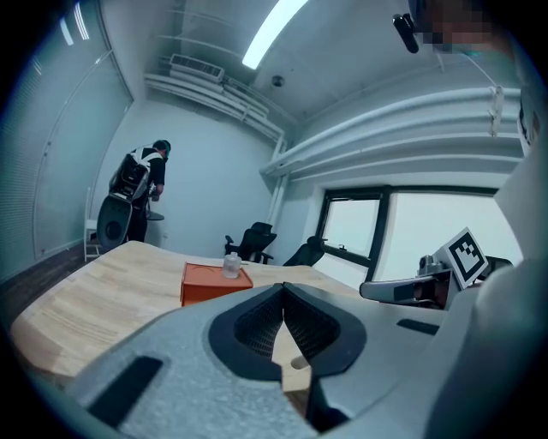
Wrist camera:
**Question:** In terms of distance from the camera, by what margin does the spot at pixel <169, 139> exceed the box @ <213, 283> in m? Just the number.
**Answer:** 1.21

**Question:** In terms of distance from the camera, by what margin does the spot at pixel <243, 217> exceed the spot at pixel <367, 237> in m? Just the number.
**Answer:** 1.07

**Question:** So how far away from us is the spot at pixel <193, 216> in this picture in m? Just the number.
**Answer:** 1.95

**Question:** Is the spot at pixel <232, 116> at less than 1 metre from the camera? (yes/no)
**Answer:** No.

